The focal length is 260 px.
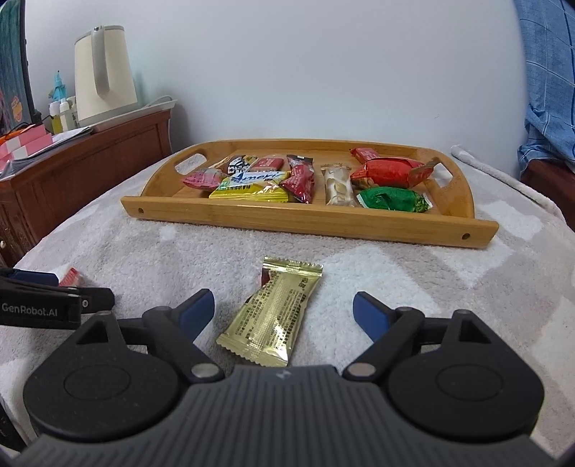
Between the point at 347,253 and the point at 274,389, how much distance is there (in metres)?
0.167

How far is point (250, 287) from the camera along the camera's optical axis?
0.609 feet

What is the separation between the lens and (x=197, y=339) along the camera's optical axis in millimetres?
151

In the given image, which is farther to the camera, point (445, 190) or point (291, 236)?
point (445, 190)

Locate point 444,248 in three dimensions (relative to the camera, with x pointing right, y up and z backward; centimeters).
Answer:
(13.6, -1.7, -19.9)

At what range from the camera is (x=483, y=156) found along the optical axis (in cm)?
53.1

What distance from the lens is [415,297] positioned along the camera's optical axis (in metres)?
0.163

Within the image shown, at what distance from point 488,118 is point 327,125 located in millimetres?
424

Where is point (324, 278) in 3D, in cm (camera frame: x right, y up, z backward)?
(2.9, -3.5, -18.8)

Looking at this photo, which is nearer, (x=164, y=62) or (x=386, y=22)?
(x=386, y=22)

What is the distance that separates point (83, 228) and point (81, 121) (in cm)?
37.6

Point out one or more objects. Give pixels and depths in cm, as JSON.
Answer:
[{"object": "grey blanket", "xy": [395, 273], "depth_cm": 18.4}, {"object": "gold wrapper", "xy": [273, 320], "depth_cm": 14.9}, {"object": "blue-and-yellow packet", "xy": [252, 185], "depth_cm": 24.8}]

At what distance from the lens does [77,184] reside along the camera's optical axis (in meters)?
0.409

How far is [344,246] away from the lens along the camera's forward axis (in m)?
0.215

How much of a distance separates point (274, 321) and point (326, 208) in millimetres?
103

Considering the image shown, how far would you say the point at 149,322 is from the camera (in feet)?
0.254

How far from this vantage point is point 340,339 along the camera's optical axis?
0.479 feet

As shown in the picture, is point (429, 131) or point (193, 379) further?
point (429, 131)
